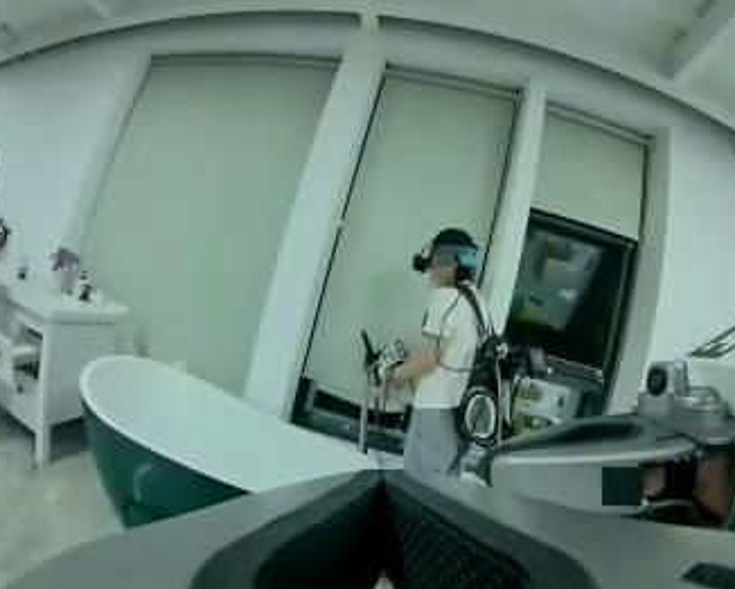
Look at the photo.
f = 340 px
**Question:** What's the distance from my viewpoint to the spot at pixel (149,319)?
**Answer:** Its depth is about 187 centimetres.

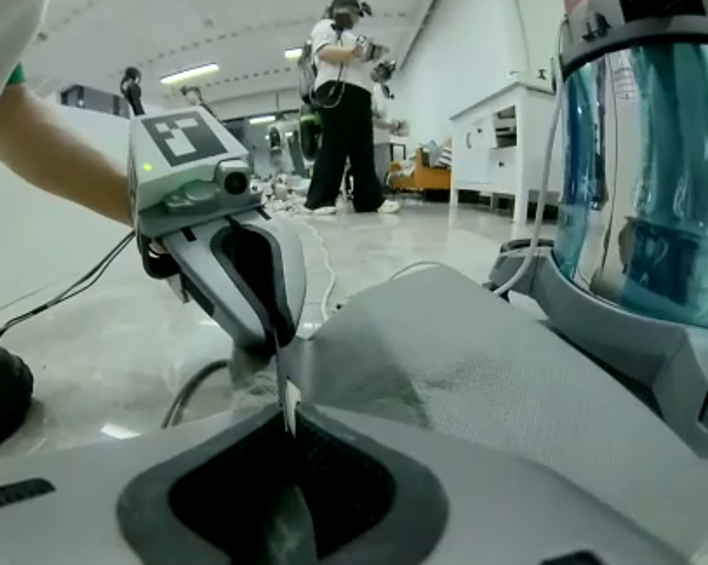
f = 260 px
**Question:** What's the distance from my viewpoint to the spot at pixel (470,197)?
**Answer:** Its depth is about 276 centimetres.

